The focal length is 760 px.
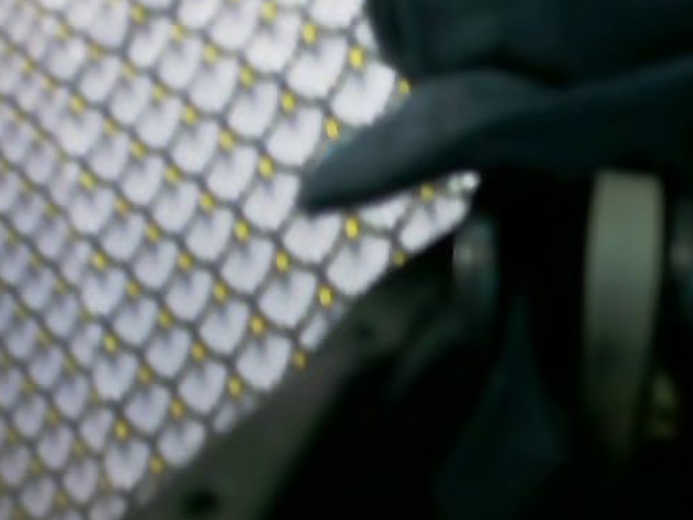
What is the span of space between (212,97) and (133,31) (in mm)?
67

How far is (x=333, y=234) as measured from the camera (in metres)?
0.29

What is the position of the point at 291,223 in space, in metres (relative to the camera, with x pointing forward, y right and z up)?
(0.307, -0.018, 0.014)

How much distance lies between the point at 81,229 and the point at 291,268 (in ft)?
0.48

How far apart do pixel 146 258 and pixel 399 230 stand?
150mm

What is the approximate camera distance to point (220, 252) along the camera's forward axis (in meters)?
0.34

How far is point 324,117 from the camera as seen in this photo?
0.29 metres

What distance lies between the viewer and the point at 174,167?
1.188 feet

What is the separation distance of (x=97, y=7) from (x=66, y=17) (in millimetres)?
26

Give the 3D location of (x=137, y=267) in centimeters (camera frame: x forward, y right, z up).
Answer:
(38.0, -8.8, -0.3)

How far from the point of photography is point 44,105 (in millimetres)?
439

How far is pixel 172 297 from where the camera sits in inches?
14.19

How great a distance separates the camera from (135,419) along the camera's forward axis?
1.237 feet

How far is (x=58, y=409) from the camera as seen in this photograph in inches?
16.66

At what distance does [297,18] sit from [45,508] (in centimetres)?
27.5

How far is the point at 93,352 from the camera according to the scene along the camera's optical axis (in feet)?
1.32

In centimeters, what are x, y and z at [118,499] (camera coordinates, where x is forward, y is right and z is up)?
(38.1, -9.7, -10.8)
